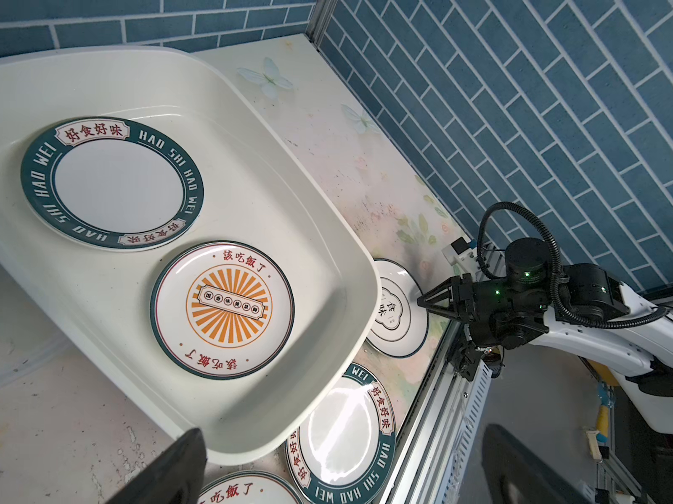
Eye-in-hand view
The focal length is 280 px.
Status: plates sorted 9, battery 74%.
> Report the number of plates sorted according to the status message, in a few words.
9 plates sorted
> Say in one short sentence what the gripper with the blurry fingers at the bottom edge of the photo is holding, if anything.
It isn't holding anything.
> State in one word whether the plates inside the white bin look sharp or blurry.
Sharp
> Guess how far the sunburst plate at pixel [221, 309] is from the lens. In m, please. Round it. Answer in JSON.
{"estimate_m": 0.38}
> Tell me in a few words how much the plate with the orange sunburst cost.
Can't tell from the photo.
